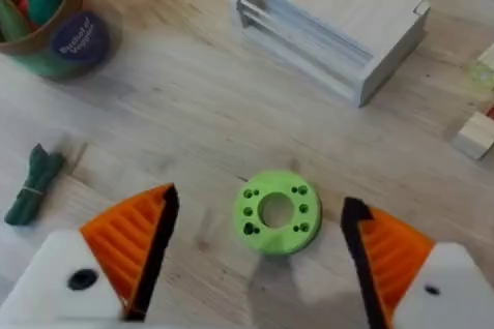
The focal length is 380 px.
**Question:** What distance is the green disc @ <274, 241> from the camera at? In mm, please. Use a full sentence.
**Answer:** From the lens, the green disc @ <274, 241> is about 377 millimeters away.

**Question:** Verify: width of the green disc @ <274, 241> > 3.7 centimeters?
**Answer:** Yes

